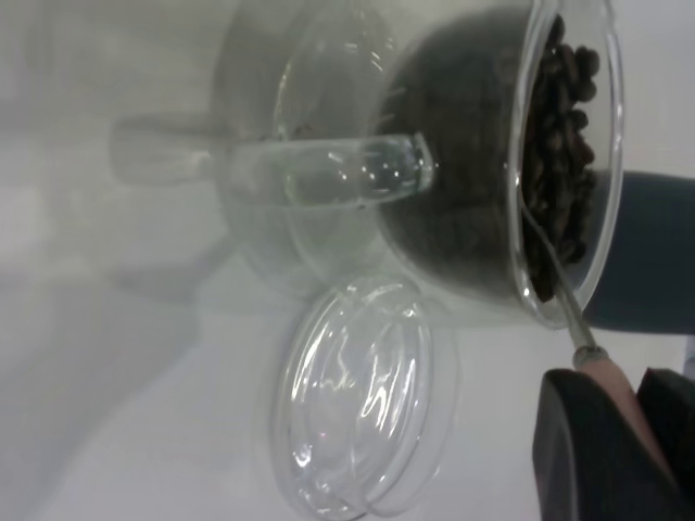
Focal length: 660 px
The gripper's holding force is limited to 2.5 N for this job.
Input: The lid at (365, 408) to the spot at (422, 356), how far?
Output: approx. 46 mm
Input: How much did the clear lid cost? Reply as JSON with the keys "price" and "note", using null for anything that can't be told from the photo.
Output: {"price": null, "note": "The price can't be told from the photo."}
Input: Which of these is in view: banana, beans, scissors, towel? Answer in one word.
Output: Beans
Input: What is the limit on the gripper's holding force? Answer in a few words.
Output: 2.5 N
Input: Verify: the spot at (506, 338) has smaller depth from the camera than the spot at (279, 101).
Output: no
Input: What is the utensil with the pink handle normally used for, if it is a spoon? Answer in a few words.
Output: Scooping or stirring food
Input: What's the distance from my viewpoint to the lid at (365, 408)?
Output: approx. 257 mm
